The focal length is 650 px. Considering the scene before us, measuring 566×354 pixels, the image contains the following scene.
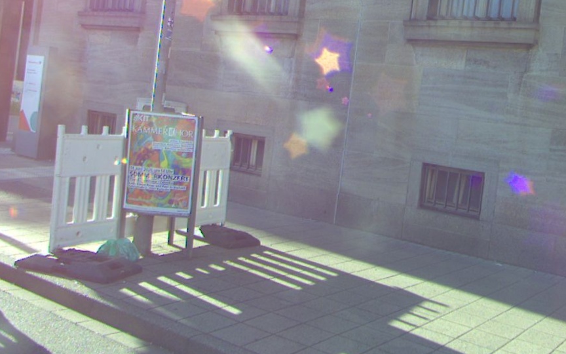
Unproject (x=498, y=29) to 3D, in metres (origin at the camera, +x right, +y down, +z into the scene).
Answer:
(2.40, -1.59, 6.88)

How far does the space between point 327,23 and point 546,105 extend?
3.22 m

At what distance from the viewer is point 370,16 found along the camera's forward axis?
813 cm

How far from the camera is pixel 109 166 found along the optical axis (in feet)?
19.7

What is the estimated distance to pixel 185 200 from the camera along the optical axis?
6.09 metres

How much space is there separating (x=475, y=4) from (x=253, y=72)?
3.38m

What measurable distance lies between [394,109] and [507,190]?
5.75 feet

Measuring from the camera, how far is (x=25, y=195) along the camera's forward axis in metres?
9.26

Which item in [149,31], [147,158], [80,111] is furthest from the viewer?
[80,111]

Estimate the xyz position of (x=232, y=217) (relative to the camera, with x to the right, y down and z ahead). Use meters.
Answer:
(-0.60, 0.49, 8.40)

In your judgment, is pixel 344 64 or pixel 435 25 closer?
pixel 435 25

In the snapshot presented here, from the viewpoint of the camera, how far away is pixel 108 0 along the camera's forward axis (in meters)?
11.7

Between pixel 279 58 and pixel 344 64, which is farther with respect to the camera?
pixel 279 58

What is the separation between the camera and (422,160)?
7.63 meters

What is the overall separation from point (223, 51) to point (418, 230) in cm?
409

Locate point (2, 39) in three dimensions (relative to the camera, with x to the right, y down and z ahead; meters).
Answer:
(-6.14, -2.99, 15.54)

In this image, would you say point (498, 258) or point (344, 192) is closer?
point (498, 258)

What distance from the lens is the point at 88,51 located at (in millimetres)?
11978

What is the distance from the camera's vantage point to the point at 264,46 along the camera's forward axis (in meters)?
9.28

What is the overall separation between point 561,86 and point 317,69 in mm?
3334

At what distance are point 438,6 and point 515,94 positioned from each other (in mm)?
1573

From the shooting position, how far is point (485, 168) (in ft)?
23.2

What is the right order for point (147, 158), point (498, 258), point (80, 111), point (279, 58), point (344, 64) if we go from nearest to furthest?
point (147, 158), point (498, 258), point (344, 64), point (279, 58), point (80, 111)
